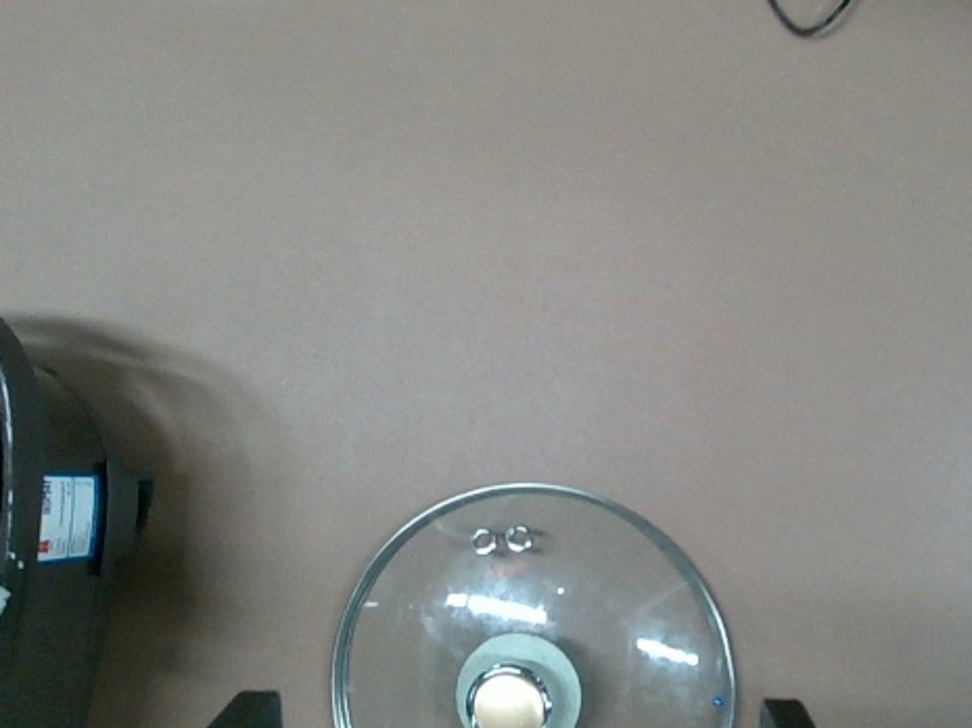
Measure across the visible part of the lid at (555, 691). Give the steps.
Real size ≈ 24.1 cm
Endpoints: (333, 691), (732, 691)
Apparent size = 732 − 333 = 399 px
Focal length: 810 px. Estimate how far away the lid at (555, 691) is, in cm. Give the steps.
Distance from the camera = focal length × real size / apparent size = 810 × 24.1 / 399 = 48.9 cm
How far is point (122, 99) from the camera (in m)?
0.543
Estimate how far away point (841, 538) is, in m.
0.472
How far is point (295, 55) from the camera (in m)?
0.533
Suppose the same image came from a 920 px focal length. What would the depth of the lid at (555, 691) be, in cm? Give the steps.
Distance from the camera = focal length × real size / apparent size = 920 × 24.1 / 399 = 55.6 cm
